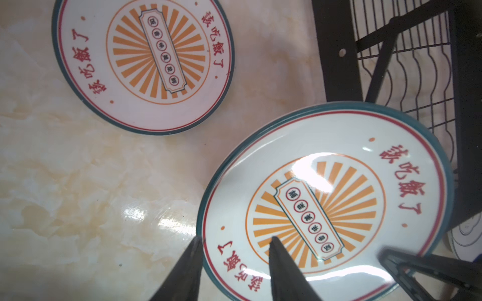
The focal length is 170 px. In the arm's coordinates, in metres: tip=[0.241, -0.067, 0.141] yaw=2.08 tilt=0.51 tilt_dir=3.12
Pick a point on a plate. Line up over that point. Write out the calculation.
Plate: pixel (144, 54)
Spot straight below the gripper: (223, 220)
Gap right in the image: about -0.071 m
Gap up in the image: about 0.150 m
Image right, in the arm's axes = (cos(yaw), sin(yaw)) = (cos(2.08), sin(2.08)) = (-0.487, 0.873)
Image up, in the arm's axes = (-sin(yaw), cos(yaw)) = (-0.873, -0.487)
Move = gap right * image right + gap up * image up = -0.071 * (-0.487, 0.873) + 0.150 * (-0.873, -0.487) = (-0.096, -0.135) m
Goal = tip + move = (0.241, -0.067) + (-0.096, -0.135) = (0.145, -0.202) m
Distance to move = sqrt((-0.096)^2 + (-0.135)^2) = 0.166 m
Lined up already (within 0.02 m)? 0.166 >= 0.02, so no
